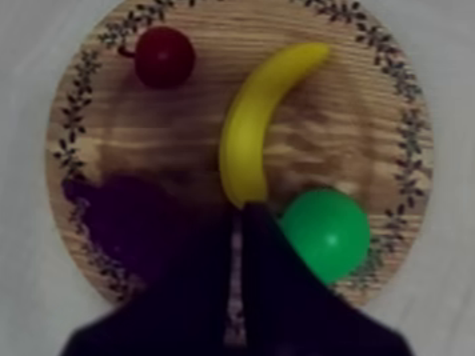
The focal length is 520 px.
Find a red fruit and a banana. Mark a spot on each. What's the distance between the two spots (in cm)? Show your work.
Red fruit: at (164, 52), depth ~ 37.1 cm
Banana: at (292, 62), depth ~ 37.9 cm
Gap across the image ~ 9.3 cm
Depth gap = 37.9 - 37.1 = 0.8 cm
Straight-line distance = sqrt(gap across the image**2 + depth gap**2) = sqrt(9.3**2 + 0.8**2) = 9.3 cm
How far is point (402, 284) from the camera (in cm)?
38.9
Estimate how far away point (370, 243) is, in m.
0.385
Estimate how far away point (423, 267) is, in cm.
39.2
